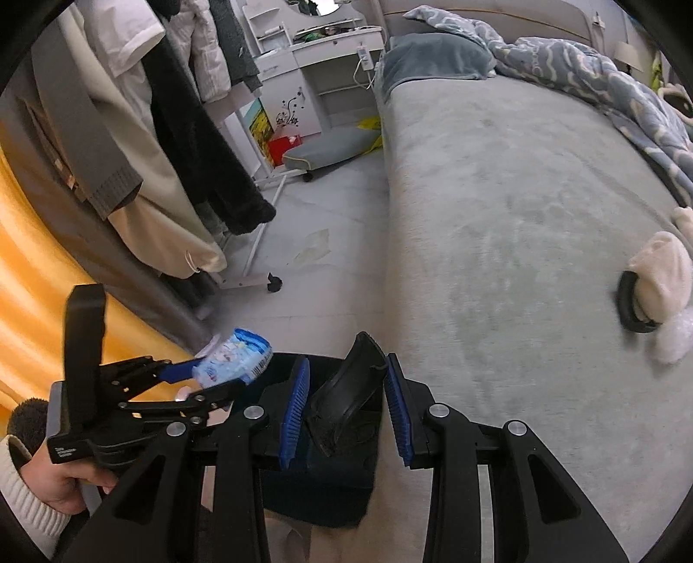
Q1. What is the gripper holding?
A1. A dark, glossy black object

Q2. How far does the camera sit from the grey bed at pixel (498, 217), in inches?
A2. about 8.2 inches

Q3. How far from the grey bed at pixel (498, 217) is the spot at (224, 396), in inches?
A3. about 11.0 inches

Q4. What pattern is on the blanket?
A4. Pale wavy shapes on grey-blue

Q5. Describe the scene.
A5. This is a bedroom with a large bed covered in grey-green fabric on the right and clothes hanging on the left. A white desk stands at the back. In the foreground are black gripper jaws, and a hand is holding another black device at the lower left.

